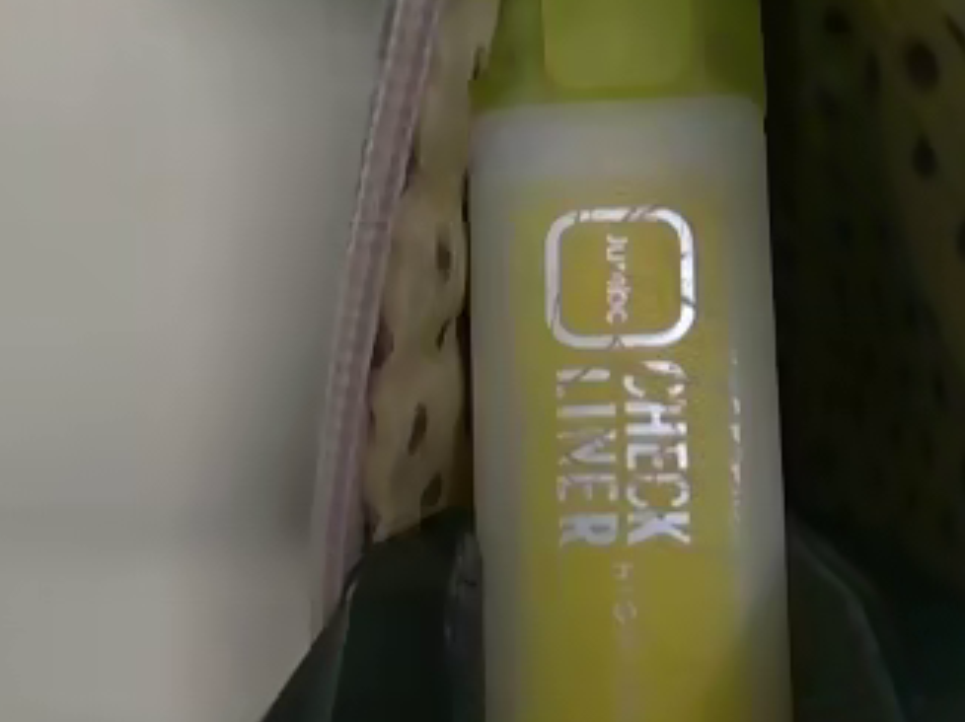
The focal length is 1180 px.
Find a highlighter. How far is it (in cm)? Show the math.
Location: (623, 519)
Opposite edges: (475, 436), (777, 429)
Size in the image = sqrt((777 - 475)**2 + (436 - 429)**2) = 302 px
Physical size ~ 2.3 cm
Distance = focal length * physical size / size in the image = 1180 * 2.3 / 302 = 9.0 cm
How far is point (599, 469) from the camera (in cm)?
8.7
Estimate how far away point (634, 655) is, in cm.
8.6
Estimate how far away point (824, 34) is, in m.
0.094
